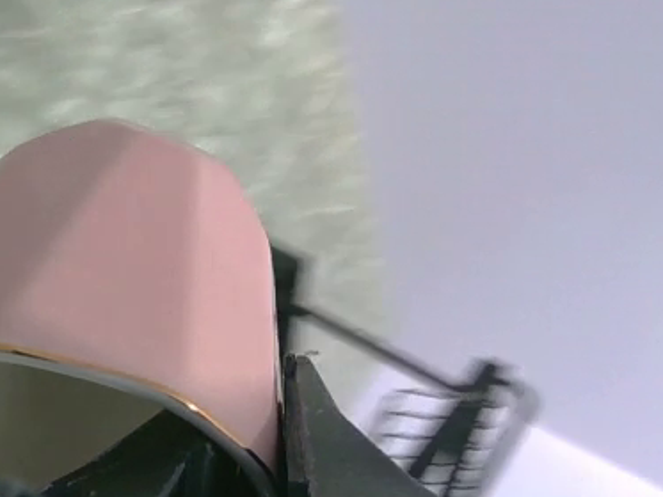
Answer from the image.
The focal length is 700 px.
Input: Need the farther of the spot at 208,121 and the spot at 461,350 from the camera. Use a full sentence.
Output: Out of the spot at 208,121 and the spot at 461,350, the one further from the camera is the spot at 461,350.
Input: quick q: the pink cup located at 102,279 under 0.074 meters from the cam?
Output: No.
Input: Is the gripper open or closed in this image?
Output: The gripper appears to be closed on the edge of the cup-like object.
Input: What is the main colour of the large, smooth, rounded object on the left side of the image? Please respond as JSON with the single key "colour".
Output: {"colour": "pink"}
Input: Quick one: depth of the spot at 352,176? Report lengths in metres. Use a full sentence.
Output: The estimated depth of the spot at 352,176 from the camera is 0.767 meters.
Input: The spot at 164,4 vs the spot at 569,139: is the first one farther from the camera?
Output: No.
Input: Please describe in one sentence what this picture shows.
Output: A smooth pink cup-like object with a thin gold-coloured edge is seen close up beside dark gripper parts, with a blurred dark rack-like structure and pale surfaces in the background.
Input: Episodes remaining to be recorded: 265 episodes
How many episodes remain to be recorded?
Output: 265 episodes
